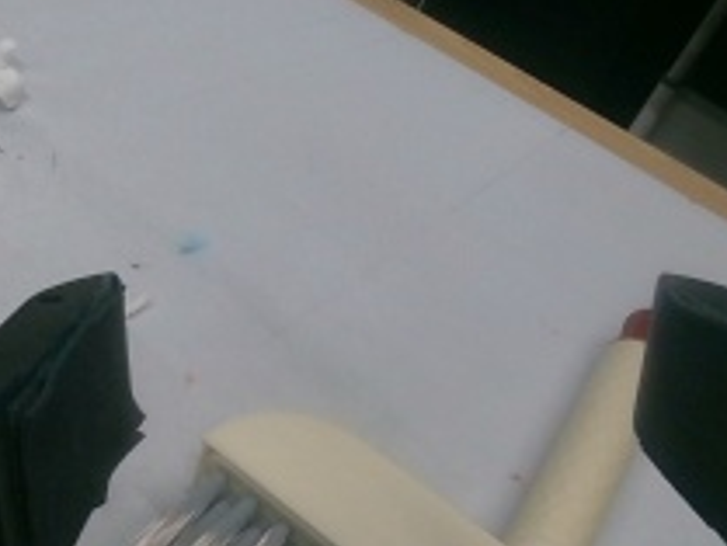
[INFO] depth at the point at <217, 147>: 31 cm
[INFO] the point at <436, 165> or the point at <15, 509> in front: The point at <15, 509>
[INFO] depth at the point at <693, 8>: 155 cm
